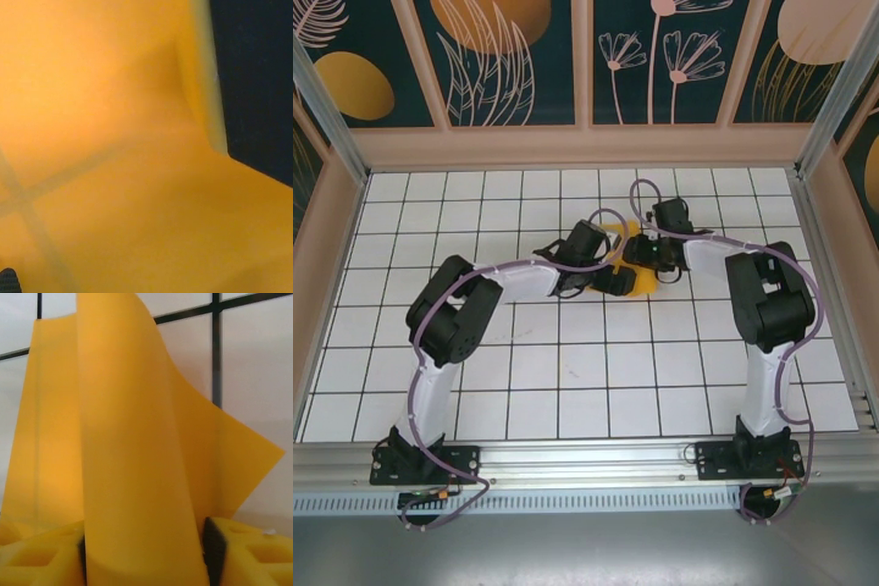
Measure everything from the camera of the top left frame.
fingers-to-sheet seen at column 110, row 123 vertical offset, tool frame	1.3 inches up
fingers to the sheet seen at column 110, row 123 forward along the tool axis	1.5 inches
lateral gap from the fingertips to the sheet seen at column 110, row 123	0.8 inches left
